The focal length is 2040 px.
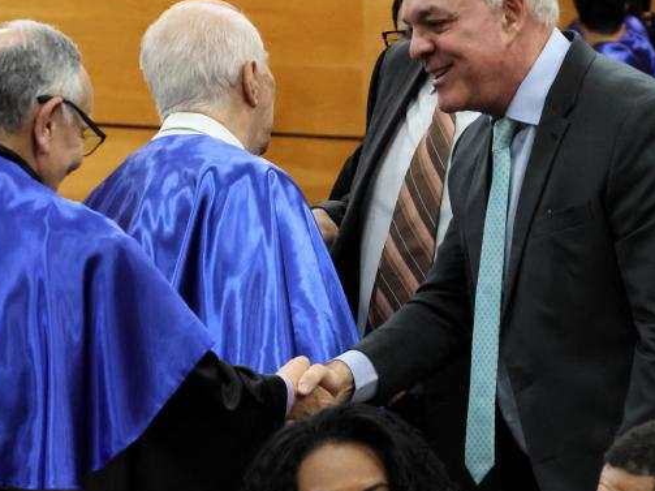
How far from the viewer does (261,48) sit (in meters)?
4.83

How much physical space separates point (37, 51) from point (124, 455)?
0.80 meters

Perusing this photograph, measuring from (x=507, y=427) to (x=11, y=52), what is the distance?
3.92 ft

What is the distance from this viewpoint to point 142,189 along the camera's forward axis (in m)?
4.67

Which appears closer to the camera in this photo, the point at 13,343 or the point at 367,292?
the point at 13,343

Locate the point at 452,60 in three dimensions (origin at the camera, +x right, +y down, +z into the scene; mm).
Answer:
(236, -349, 3857)

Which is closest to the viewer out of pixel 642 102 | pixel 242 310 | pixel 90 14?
pixel 642 102

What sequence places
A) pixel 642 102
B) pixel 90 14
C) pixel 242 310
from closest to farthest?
1. pixel 642 102
2. pixel 242 310
3. pixel 90 14

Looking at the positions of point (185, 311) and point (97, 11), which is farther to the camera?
point (97, 11)

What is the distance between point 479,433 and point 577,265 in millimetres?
395

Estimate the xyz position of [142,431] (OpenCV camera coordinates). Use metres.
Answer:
(-0.35, 0.35, 3.90)

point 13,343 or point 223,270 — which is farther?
point 223,270

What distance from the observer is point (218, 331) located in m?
4.53

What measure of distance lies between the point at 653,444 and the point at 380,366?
3.35 ft

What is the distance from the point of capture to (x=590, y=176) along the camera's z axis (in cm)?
369

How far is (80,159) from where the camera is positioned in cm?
411

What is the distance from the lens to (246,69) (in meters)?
4.77

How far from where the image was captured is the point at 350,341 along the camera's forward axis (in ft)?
15.1

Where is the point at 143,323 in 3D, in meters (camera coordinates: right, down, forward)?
(-0.35, 0.15, 3.93)

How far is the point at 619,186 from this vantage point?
3.66 metres

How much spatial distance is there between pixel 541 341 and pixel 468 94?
19.4 inches

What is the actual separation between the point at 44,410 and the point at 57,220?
0.37m

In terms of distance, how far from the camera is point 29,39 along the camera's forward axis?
4.02 meters
